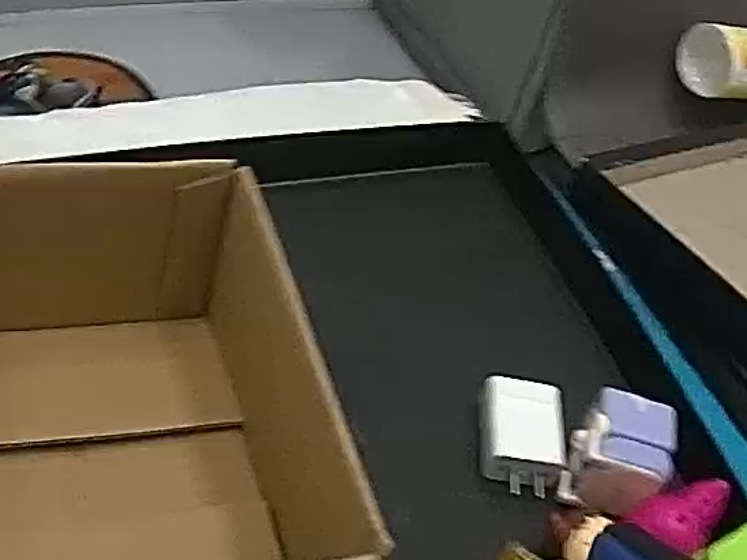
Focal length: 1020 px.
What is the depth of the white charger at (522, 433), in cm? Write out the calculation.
Actual span ~ 5.8 cm
Opposite edges: (522, 378), (522, 495)
Span in the image = 495 - 378 = 117 px
Distance = focal length * actual span / span in the image = 1020 * 5.8 / 117 = 50.6 cm
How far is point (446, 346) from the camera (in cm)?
52.6
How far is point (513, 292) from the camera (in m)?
0.56
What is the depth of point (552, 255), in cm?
57.8
